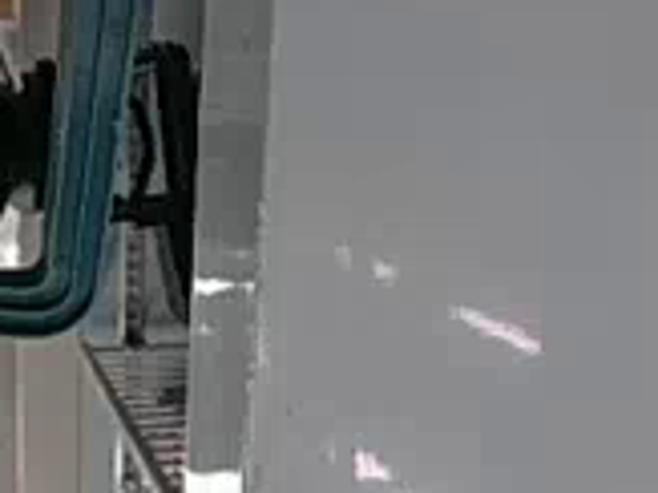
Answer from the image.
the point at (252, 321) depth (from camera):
0.18 meters
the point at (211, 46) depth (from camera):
0.20 meters
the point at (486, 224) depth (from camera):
0.19 meters
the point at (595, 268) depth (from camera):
0.20 meters
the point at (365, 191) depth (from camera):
0.18 meters
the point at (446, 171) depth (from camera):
0.19 meters
